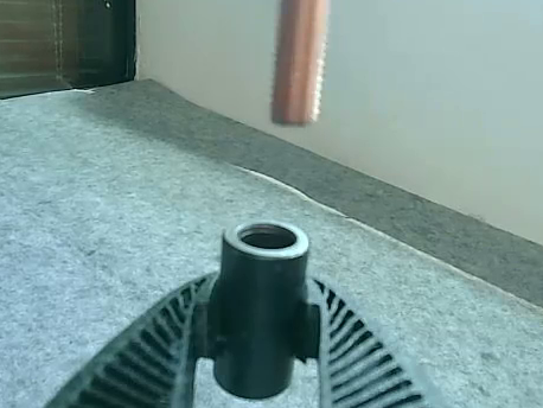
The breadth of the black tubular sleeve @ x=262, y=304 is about 2 centimetres.
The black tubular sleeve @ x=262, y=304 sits 11 centimetres from the camera.
